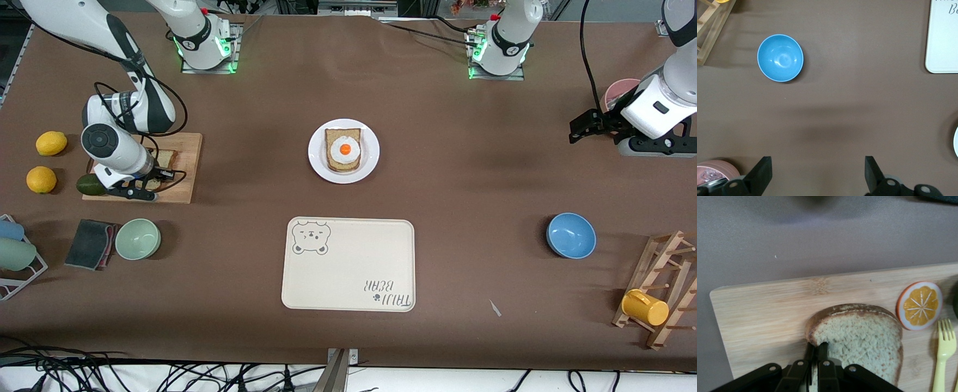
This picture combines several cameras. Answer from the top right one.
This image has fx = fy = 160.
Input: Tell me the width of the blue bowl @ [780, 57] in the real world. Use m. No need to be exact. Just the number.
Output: 0.13
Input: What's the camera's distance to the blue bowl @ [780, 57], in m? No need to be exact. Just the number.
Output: 0.49
